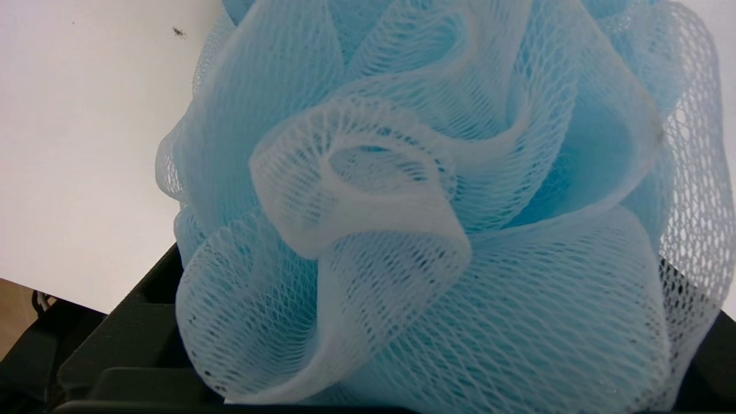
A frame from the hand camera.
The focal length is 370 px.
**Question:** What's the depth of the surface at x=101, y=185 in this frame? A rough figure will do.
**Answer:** It's 0.17 m away.

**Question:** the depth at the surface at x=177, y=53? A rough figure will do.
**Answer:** About 0.13 m.

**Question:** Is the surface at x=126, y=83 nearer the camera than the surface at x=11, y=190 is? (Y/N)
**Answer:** Y.

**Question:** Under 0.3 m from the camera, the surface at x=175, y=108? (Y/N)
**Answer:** Y.

